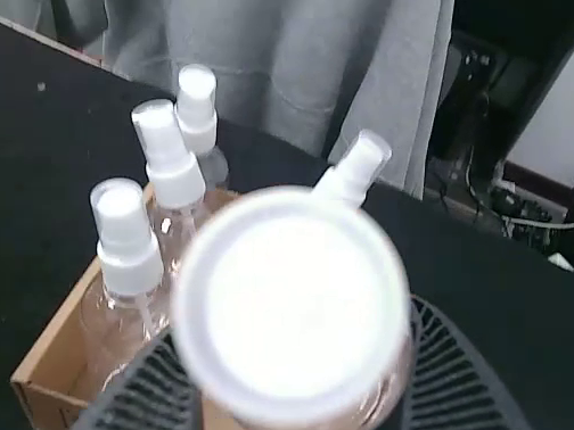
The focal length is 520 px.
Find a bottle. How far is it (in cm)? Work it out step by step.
Pixel: (179, 211)
Edges: (154, 190), (204, 181)
Apparent size = √((204 - 154)² + (190 - 181)²) = 51 px
Real size ≈ 2.4 cm
Distance = focal length × real size / apparent size = 520 × 2.4 / 51 = 24.5 cm
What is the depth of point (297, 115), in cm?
70.9
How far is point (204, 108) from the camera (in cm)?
26.4
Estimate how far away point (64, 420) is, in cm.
25.5
